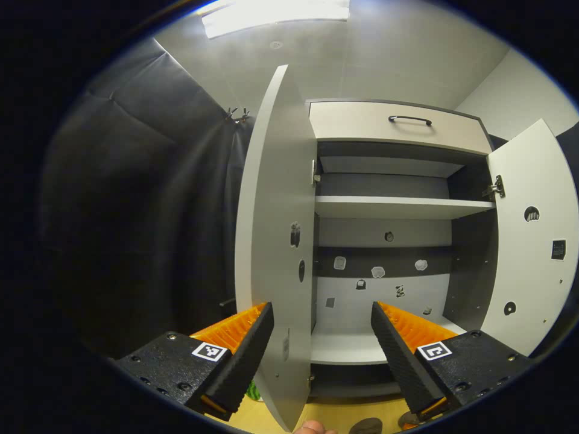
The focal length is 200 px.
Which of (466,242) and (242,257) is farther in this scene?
(466,242)

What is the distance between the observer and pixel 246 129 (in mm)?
910

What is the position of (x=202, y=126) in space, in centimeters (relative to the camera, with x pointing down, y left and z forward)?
(-44.2, 40.0, 69.8)

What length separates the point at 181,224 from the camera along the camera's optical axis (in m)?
0.599

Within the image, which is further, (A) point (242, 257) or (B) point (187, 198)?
(B) point (187, 198)

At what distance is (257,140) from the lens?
6.58 inches

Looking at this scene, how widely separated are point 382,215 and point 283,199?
0.430 m

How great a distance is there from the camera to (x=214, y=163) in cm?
78.1

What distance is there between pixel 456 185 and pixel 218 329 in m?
0.778

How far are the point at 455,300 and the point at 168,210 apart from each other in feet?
3.493

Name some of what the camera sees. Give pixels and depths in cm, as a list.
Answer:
- dark handle [410, 119]: 37.4 cm

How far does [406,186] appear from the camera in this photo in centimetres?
60.8

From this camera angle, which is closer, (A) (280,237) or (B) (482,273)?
(A) (280,237)

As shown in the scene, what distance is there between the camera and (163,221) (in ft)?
1.852

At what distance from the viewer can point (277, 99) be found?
18.2cm

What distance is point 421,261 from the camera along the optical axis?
1.835 feet

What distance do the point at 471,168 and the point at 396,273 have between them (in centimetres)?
49.9

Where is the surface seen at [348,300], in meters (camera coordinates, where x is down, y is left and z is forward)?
(0.353, -0.208, 0.626)
